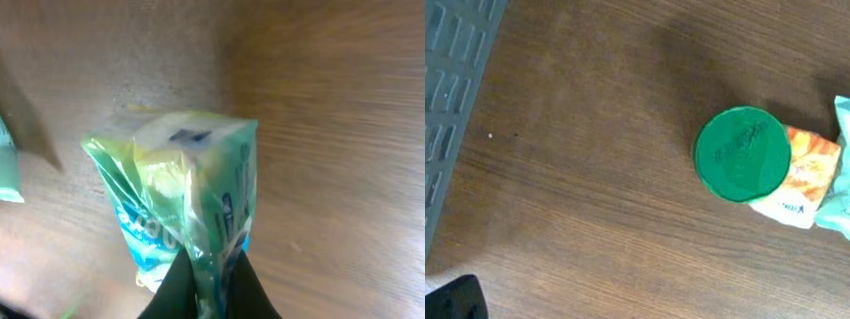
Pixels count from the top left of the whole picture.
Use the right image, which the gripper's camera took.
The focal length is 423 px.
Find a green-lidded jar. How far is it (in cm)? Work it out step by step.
Location: (743, 153)
Opposite edges: (695, 166), (789, 143)
Apparent size = sqrt((789 - 695)**2 + (166 - 143)**2) = 97 px
Actual size ~ 6.6 cm
Distance from the camera = focal length * actual size / apparent size = 423 * 6.6 / 97 = 28.8 cm
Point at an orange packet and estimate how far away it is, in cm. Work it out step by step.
Location: (805, 174)
Opposite edges: (777, 220), (819, 136)
Apparent size = sqrt((819 - 777)**2 + (220 - 136)**2) = 94 px
Actual size ~ 7.7 cm
Distance from the camera = focal length * actual size / apparent size = 423 * 7.7 / 94 = 34.6 cm
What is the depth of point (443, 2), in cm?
24.8
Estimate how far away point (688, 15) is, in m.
0.365
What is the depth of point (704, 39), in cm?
36.5
